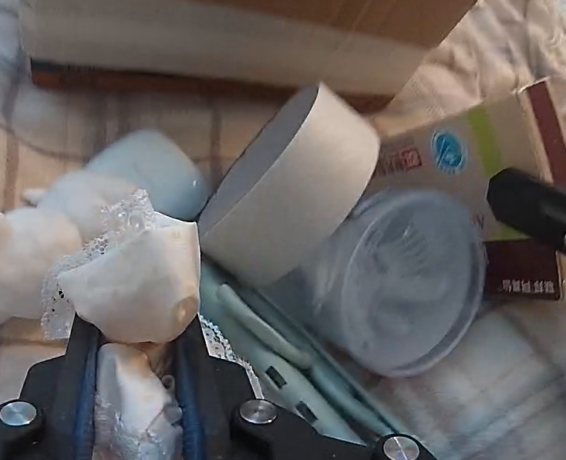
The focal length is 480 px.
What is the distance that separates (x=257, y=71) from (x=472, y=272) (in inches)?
5.19

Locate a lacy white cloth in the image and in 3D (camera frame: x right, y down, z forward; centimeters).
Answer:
(142, 272), at (-2.9, 0.9, 9.6)

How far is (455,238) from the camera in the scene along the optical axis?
0.166 m

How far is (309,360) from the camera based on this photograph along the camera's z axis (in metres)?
0.142

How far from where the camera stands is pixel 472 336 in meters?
0.161

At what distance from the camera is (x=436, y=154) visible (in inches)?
6.82

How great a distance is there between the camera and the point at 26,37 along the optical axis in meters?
0.169

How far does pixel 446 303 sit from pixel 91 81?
18.0 centimetres

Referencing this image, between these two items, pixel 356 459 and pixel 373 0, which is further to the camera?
pixel 373 0

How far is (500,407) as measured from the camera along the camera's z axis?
13.4cm

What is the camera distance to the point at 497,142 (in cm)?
15.5

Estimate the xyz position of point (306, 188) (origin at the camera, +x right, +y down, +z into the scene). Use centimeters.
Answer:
(0.7, -1.2, 14.1)

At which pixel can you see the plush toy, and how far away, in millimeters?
(28,249), 131 millimeters

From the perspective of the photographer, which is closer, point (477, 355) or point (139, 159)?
point (477, 355)

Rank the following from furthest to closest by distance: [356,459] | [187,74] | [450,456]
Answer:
[187,74], [450,456], [356,459]

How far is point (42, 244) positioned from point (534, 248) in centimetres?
16.7

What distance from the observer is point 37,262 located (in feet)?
0.432

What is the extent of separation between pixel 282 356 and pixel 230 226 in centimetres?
4.3

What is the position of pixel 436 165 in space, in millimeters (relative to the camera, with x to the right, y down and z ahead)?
(60, -23, 174)
